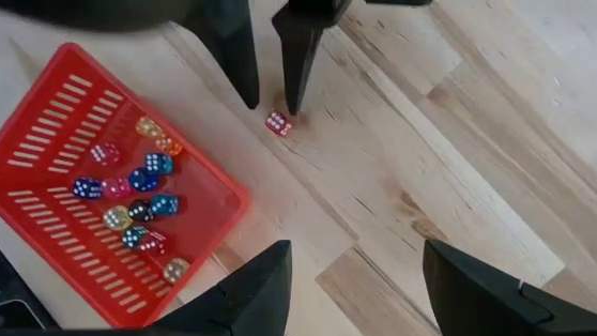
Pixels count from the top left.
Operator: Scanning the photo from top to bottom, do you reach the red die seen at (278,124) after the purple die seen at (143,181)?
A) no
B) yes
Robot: A
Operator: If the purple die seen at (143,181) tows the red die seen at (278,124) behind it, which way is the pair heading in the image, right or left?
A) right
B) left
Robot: B
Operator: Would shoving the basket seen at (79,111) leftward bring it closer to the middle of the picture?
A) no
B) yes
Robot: A
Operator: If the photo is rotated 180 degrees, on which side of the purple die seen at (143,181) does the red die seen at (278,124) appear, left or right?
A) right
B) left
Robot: B
